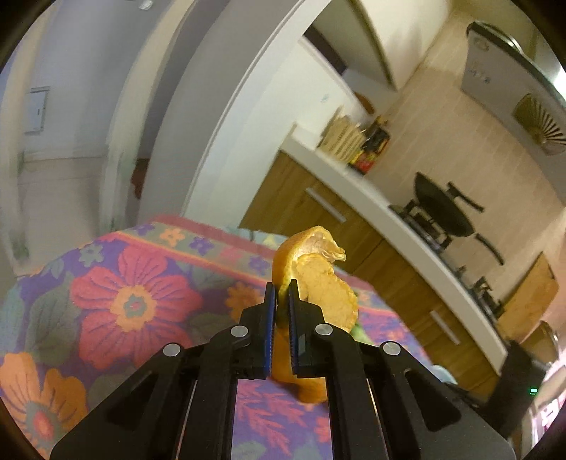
1. i need the depth for the point at 461,306
Reply in plain English.
15.0 inches or so.
2. Could you check if the point at 296,405 is closer to the camera than 10 inches?
yes
3. How much deeper does the point at 281,78 sit in the image than the point at 208,289? Reply in plain English.
8.4 inches more distance.
4. Which of the point at 253,199 and the point at 149,339 is at the front, depth-wise? Reply in plain English.
It's the point at 149,339.
5. Tell me the distance from the viewpoint to the point at 423,182. Reply in plain English.
The camera is 23.7 inches from the point at 423,182.
6. So how far is the point at 208,289 from the point at 149,339? Reply in plain English.
~3.3 inches
